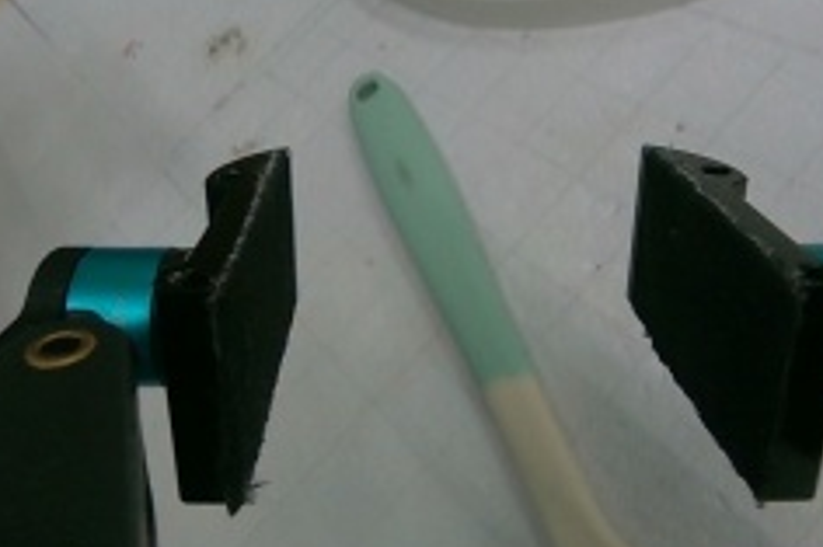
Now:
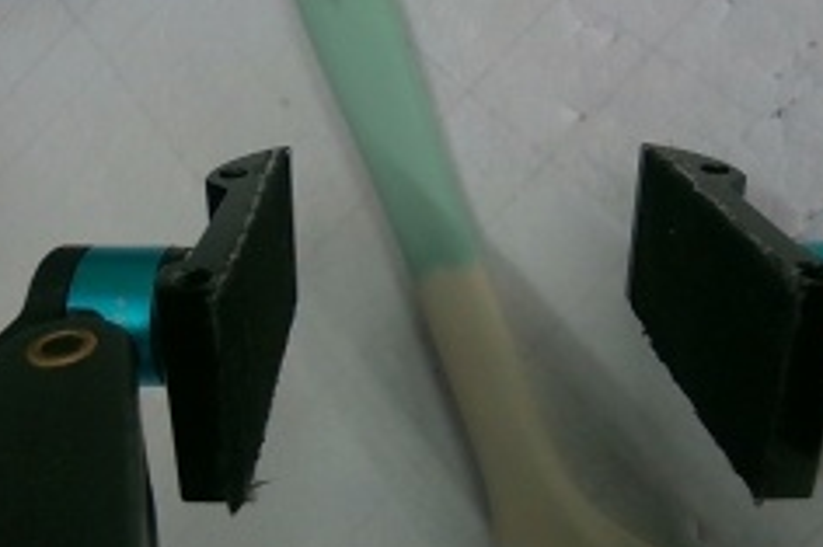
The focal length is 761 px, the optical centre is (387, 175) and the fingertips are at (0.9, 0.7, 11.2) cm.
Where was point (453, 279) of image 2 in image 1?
[511, 385]
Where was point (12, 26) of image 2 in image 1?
[133, 207]
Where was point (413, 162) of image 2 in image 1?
[475, 303]
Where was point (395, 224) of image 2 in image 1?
[463, 348]
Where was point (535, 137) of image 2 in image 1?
[564, 282]
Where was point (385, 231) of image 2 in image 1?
[455, 355]
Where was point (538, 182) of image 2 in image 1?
[570, 315]
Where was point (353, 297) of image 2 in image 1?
[432, 407]
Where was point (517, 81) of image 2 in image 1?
[548, 242]
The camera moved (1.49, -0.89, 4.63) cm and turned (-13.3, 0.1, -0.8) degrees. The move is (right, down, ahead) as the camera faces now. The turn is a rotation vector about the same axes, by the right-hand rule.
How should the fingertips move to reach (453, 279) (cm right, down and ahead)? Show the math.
Match in image 1: (511, 385)
Lens distortion: small
Without the rotation = (511, 385) rotated by (13.3, -0.1, 0.8) degrees = (504, 205)
Disparity in y = 205 − 279 = -74 px
Pixels from centre = 205 − 175 = 30 px
Depth = (focal length × move down − pixels from centre × move ahead) / disparity = (761 × (-0.89) − 30 × 4.63) / (-74) = (-677.29 − 138.9) / (-74) = -816.19 / (-74) = 11.0 cm
Right of the camera = (x − centre x) × depth / focal length = (453 − 387) × 11.0 / 761 = 1.0 cm
Down from the camera = (y − centre y) × depth / focal length = (279 − 175) × 11.0 / 761 = 1.5 cm
From the fingertips = (right, down, depth) − fingertips = (1.0, 1.5, 11.0) − (0.9, 0.7, 11.2) = (0.1, 0.8, -0.2) cm
Between the fingers? yes
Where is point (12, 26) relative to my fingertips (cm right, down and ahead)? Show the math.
Match in image 1: (133, 207)
Lens distortion: small
Without the rotation = (133, 207) rotated by (13.3, -0.1, 0.8) degrees = (128, 25)
Disparity in x = 128 − 12 = 116 px
Pixels from centre = 128 − 387 = -259 px
Depth = (focal length × move right − pixels from centre × move ahead) / disparity = (761 × 1.49 − (-259) × 4.63) / 116 = (1133.89 − (-1199.17)) / 116 = 2333.06 / 116 = 20.1 cm
Right of the camera = (x − centre x) × depth / focal length = (12 − 387) × 20.1 / 761 = -9.9 cm
Down from the camera = (y − centre y) × depth / focal length = (26 − 175) × 20.1 / 761 = -3.9 cm
From the fingertips = (right, down, depth) − fingertips = (-9.9, -3.9, 20.1) − (0.9, 0.7, 11.2) = (-10.8, -4.6, 8.9) cm
Between the fingers? no
